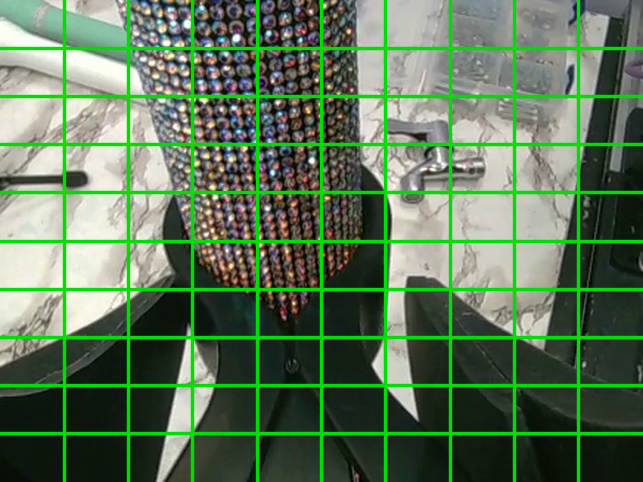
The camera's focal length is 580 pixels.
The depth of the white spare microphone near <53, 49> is 58.2cm.
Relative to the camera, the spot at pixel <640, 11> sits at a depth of 67.7cm.
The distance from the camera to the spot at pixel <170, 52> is 8.8cm.
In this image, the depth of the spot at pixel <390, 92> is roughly 60.1cm.
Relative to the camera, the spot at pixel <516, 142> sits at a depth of 56.8cm.
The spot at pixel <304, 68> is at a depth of 9.2cm.
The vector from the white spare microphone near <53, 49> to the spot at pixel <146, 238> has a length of 24.2cm.
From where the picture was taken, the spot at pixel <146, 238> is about 50.4cm away.
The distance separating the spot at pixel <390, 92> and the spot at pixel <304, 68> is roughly 53.1cm.
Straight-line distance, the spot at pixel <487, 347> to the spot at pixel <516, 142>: 51.2cm.
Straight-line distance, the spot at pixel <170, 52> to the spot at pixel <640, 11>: 75.9cm.
